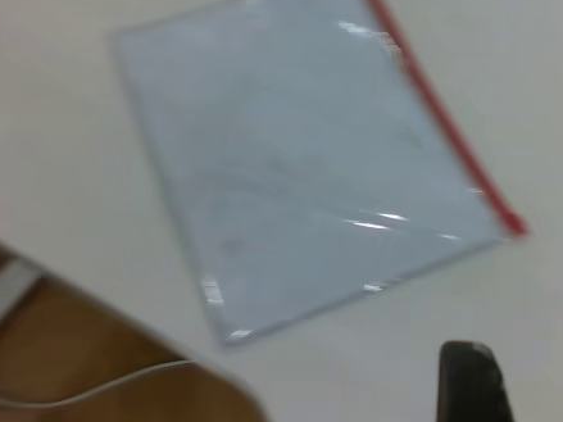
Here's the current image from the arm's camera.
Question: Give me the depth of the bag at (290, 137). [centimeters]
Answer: About 61.8 centimeters

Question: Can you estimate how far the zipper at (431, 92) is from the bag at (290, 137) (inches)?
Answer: About 4.9 inches

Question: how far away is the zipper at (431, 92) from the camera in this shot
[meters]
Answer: About 0.638 meters

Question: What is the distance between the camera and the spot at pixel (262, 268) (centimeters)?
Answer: About 55.9 centimeters

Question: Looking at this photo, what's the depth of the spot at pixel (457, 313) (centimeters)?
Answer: About 53.7 centimeters

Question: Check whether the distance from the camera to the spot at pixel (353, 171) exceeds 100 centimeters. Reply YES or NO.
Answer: NO

